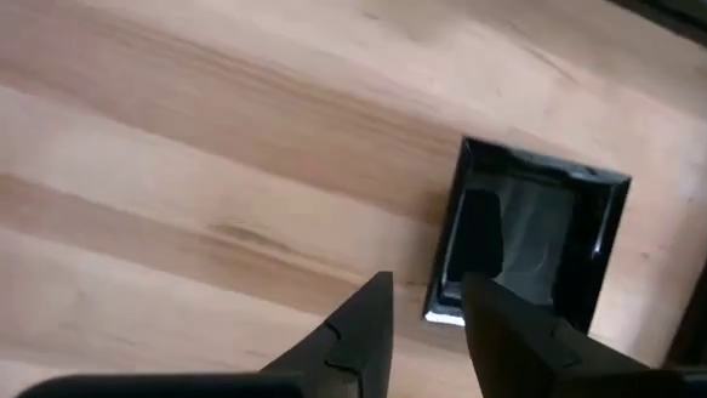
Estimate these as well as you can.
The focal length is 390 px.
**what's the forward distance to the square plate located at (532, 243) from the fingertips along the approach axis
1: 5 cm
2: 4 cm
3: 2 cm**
2

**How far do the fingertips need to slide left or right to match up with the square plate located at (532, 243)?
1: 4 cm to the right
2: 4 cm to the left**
1

